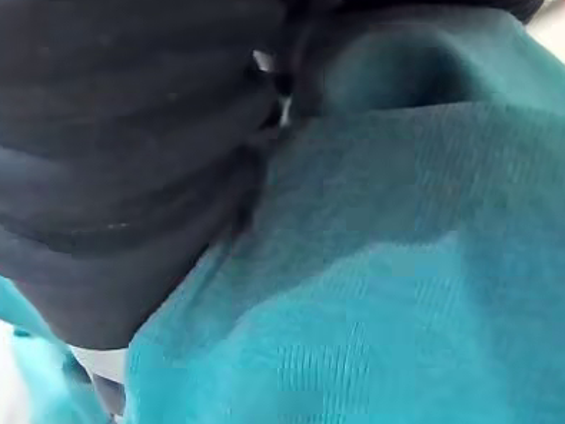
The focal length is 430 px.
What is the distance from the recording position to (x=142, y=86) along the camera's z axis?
46mm

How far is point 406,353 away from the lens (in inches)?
2.41

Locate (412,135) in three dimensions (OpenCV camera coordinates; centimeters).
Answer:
(1.9, -1.1, 6.2)

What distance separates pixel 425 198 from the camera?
0.203 feet

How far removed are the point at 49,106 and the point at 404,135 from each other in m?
0.05

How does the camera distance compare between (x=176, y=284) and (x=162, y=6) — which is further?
(x=176, y=284)

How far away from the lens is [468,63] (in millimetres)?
68

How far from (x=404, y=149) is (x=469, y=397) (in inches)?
1.41

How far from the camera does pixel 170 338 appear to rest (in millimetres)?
71

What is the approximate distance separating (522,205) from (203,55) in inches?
1.91

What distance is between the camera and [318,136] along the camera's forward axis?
0.07m

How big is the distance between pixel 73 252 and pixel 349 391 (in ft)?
0.14

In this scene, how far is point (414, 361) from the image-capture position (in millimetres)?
61

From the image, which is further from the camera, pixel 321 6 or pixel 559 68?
pixel 559 68

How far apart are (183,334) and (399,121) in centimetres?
4.7

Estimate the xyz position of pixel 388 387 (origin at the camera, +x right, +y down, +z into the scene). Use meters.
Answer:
(0.015, 0.024, 0.061)

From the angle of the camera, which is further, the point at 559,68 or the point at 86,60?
the point at 559,68

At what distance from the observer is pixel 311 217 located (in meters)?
0.07

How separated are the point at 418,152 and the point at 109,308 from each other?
0.174 ft

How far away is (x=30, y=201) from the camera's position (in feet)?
0.18

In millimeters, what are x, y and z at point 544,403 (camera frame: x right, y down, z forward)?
(37, 27, 60)
